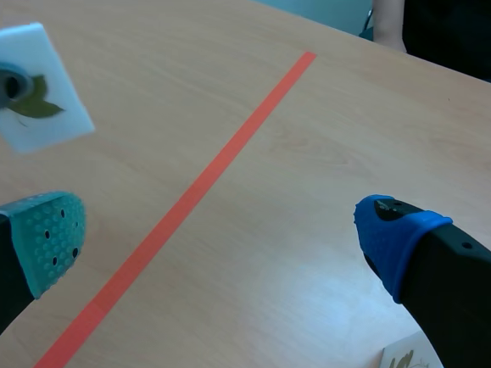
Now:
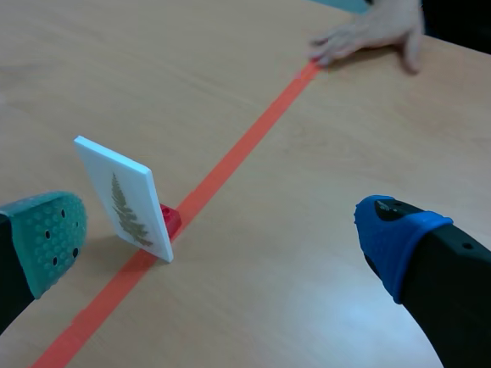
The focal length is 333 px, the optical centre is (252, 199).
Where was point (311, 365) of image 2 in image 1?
[297, 329]
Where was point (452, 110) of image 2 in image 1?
[413, 115]
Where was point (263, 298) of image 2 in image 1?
[255, 276]
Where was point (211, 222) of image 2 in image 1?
[208, 213]
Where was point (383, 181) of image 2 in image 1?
[355, 177]
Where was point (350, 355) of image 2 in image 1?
[328, 321]
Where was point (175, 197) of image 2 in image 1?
[175, 192]
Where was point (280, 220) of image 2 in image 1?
[267, 211]
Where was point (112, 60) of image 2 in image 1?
[107, 64]
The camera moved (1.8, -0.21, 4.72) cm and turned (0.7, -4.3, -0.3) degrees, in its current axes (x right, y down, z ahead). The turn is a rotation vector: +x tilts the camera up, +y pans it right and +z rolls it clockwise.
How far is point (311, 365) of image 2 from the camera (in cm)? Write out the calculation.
In image 1: (297, 329)
Lens distortion: small
Without the rotation = (297, 329) rotated by (-0.7, 4.3, 0.3) degrees = (322, 336)
Parallax in y = 336 − 365 = -29 px
Pixels from centre = 336 − 199 = 137 px
Depth = (focal length × move down − pixels from centre × move ahead) / parallax = (333 × (-0.21) − 137 × 4.72) / (-29) = (-69.93 − 646.64) / (-29) = -716.57 / (-29) = 24.7 cm
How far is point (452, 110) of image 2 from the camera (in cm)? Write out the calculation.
In image 1: (413, 115)
Lens distortion: small
Without the rotation = (413, 115) rotated by (-0.7, 4.3, 0.3) degrees = (445, 117)
Parallax in x = 445 − 452 = -7 px, too small to triangulate
Depth by eye ≈ 40.6 cm
